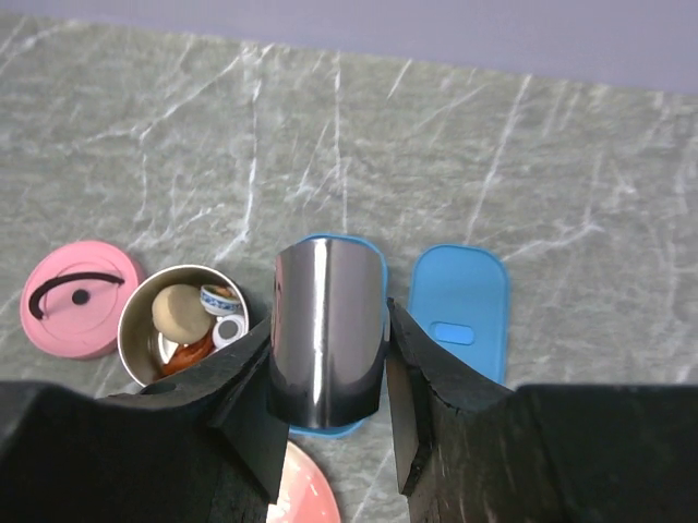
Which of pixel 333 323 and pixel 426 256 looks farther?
pixel 426 256

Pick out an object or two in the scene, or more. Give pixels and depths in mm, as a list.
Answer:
- lunch box [329, 327]: 98 mm

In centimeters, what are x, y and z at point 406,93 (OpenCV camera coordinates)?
(6.1, -20.4, 52.6)

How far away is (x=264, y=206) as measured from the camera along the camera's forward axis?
485 mm

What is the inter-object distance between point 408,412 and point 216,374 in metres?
0.039

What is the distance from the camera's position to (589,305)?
0.452 m

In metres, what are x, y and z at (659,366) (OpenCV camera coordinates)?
(0.309, 0.110, 0.434)

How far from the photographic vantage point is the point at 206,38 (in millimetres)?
552

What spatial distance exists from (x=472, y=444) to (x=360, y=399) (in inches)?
2.12

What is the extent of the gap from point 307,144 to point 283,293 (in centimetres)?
42.9

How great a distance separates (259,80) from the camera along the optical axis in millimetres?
533

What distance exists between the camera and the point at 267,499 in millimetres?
100

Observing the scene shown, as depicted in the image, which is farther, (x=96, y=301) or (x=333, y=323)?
(x=96, y=301)

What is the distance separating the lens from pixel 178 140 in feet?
1.671

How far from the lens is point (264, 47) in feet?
1.792

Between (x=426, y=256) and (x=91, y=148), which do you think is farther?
(x=91, y=148)

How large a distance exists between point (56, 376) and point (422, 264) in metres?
0.395

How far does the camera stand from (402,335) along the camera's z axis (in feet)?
0.366
